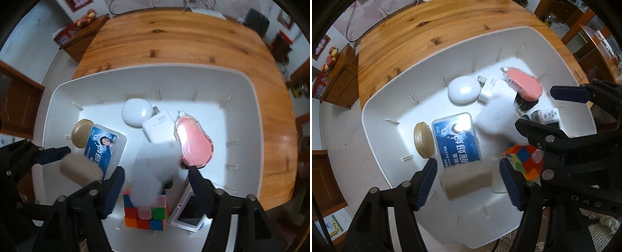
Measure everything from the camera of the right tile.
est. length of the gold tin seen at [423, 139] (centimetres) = 4.9
